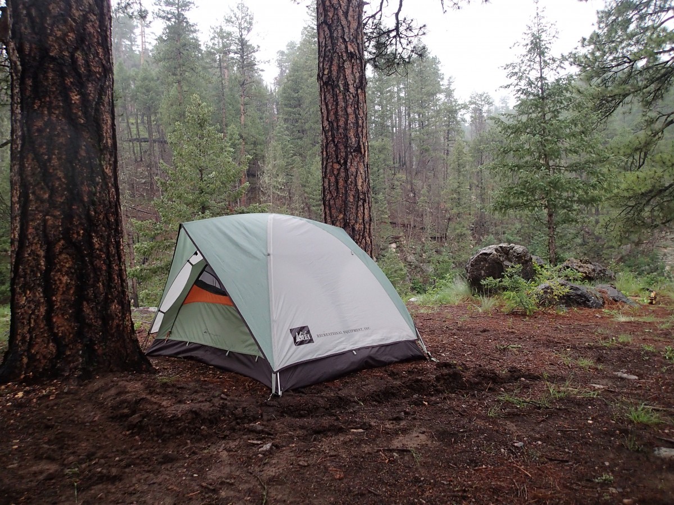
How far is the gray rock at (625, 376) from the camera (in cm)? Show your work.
Edge pixels: (614, 373), (638, 379)
True size ≈ 20.4 cm
Apparent size = √((638 − 614)² + (379 − 373)²) = 25 px
Focal length ≈ 370 px
Distance from the camera = focal length × true size / apparent size = 370 × 20.4 / 25 = 301.9 cm
